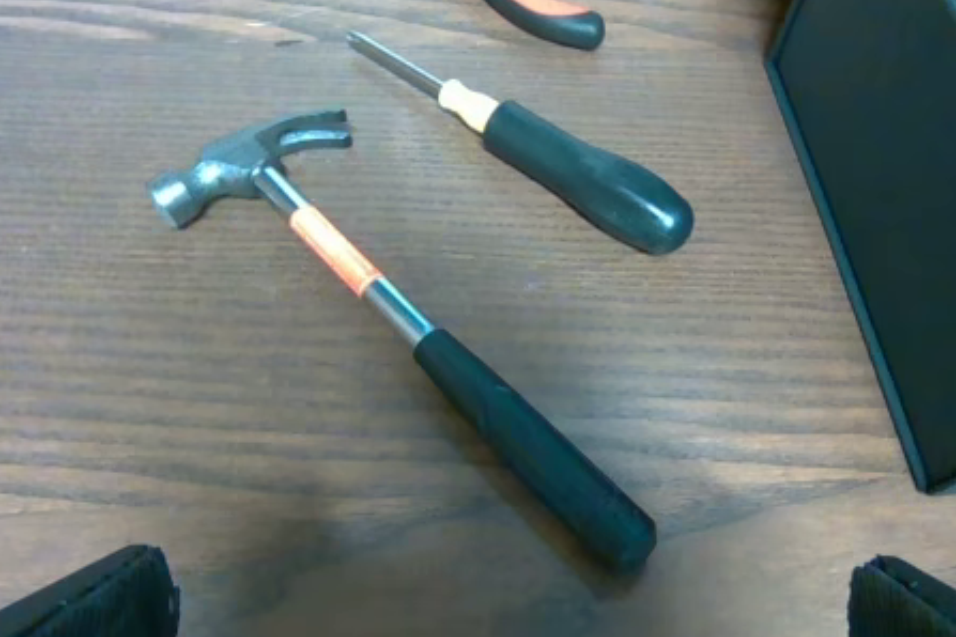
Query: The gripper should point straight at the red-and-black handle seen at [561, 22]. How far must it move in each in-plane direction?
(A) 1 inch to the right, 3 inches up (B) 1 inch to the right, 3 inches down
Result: A
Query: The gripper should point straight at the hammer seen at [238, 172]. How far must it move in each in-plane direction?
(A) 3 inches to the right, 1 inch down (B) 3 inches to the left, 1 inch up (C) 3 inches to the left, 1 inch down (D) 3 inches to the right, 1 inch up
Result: B
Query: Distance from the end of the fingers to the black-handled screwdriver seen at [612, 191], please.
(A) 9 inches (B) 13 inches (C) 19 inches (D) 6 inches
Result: D
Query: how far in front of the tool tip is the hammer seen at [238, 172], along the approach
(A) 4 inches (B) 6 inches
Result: B
